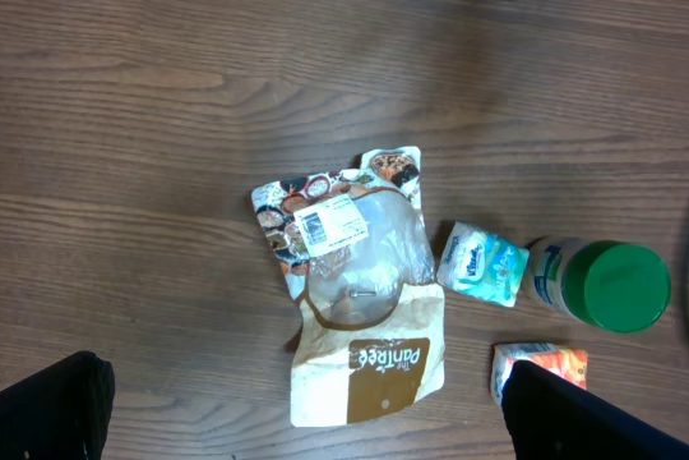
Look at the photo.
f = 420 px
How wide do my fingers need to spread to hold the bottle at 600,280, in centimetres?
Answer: Around 6.2 centimetres, I'd say.
